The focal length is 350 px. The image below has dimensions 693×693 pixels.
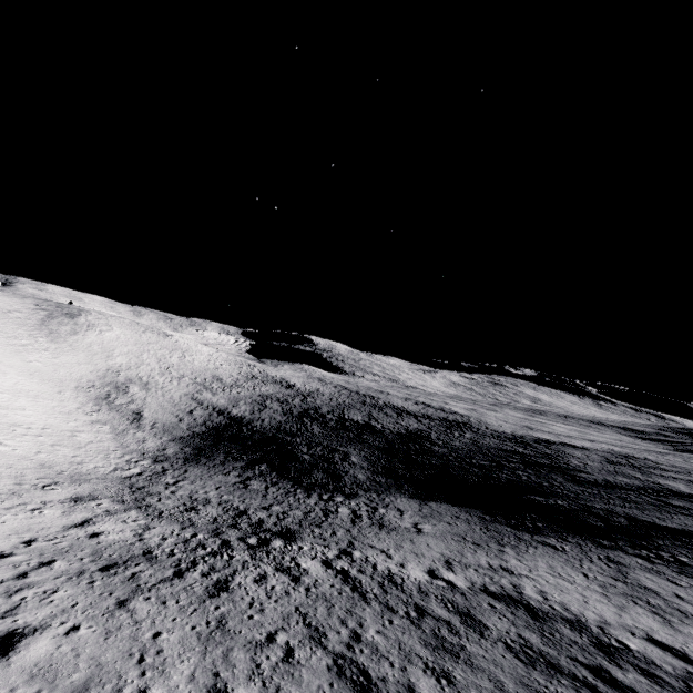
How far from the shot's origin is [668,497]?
108 ft

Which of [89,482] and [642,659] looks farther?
[89,482]

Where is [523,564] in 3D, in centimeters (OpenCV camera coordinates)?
(948, 1172, 1885)

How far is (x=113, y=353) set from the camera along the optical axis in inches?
2781

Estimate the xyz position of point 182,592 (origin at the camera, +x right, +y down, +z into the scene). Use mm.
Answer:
(-5894, 8905, 12824)

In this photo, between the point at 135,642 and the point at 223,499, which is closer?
the point at 135,642

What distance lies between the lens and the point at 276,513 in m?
26.3

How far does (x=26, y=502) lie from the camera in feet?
68.8

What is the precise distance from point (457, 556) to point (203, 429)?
45.6 m

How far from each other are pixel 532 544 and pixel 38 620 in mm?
24107

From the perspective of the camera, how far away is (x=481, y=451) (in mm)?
50754

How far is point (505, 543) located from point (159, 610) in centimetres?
1970

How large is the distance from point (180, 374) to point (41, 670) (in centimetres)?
7320

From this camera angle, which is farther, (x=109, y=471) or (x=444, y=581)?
(x=109, y=471)

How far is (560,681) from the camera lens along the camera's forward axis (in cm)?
979

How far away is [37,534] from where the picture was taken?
16.6 meters

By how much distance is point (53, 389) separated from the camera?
51.2 meters

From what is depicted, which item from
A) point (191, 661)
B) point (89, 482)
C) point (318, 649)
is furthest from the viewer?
point (89, 482)

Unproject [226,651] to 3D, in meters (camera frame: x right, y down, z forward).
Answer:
(-3.25, 8.34, 9.69)

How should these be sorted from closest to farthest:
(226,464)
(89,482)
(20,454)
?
(89,482), (20,454), (226,464)

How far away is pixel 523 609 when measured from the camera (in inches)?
550

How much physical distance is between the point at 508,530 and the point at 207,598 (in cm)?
2092

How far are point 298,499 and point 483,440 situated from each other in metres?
39.1
